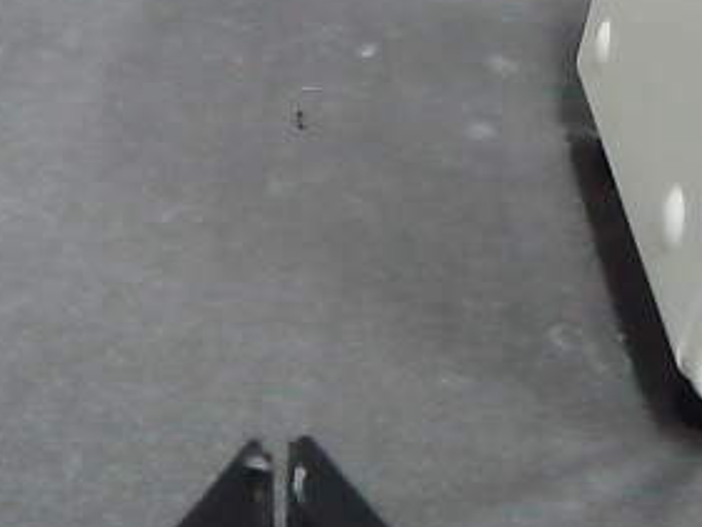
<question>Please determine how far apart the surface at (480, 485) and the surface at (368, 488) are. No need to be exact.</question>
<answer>30mm</answer>
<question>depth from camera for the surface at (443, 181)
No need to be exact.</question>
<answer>442mm</answer>
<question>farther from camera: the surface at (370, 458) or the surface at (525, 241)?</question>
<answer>the surface at (525, 241)</answer>
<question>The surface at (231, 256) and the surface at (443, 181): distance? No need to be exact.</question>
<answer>102mm</answer>
